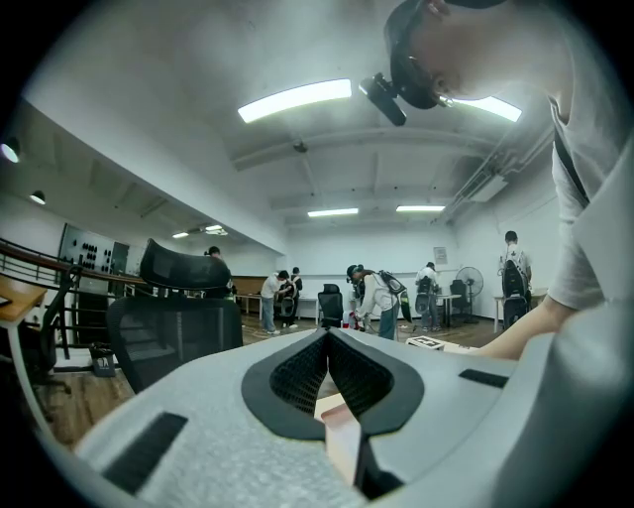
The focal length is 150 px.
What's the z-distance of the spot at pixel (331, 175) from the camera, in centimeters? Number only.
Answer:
312.8
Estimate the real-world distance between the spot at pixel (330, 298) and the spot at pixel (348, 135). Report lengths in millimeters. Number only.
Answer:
2750
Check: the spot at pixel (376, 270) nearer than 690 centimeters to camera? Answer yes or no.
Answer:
yes
